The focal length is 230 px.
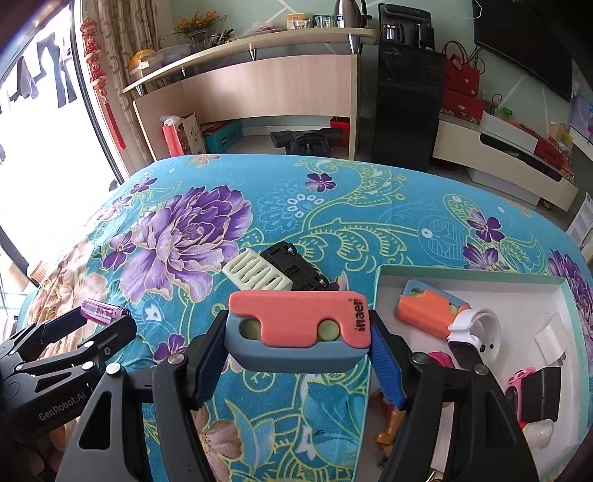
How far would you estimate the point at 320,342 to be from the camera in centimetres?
9.7

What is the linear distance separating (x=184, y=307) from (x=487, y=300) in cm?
31.1

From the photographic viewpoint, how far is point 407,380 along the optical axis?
0.064 metres

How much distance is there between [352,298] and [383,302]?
98 millimetres

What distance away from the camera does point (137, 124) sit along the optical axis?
3.278ft

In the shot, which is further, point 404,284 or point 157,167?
point 157,167

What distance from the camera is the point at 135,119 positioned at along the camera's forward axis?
38.38 inches

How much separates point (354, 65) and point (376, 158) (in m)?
0.591

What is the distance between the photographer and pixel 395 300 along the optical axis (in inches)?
7.40

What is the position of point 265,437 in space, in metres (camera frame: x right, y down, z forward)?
(-0.022, 0.133, 0.125)

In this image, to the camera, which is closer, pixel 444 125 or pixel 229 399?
pixel 229 399

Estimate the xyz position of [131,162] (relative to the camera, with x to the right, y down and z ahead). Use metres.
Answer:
(-1.090, -0.612, 1.127)

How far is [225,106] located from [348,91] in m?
0.815

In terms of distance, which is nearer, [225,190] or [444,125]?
[225,190]

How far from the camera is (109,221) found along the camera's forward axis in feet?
1.034

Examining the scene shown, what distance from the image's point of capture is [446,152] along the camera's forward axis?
940mm

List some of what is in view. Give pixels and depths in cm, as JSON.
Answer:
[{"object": "like block", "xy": [430, 313], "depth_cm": 15.5}, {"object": "open box", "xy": [463, 274], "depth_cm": 17.0}, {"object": "white watch", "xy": [478, 330], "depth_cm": 15.3}, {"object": "orange-and-blue block", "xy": [298, 330], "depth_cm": 9.9}]

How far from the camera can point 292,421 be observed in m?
0.134
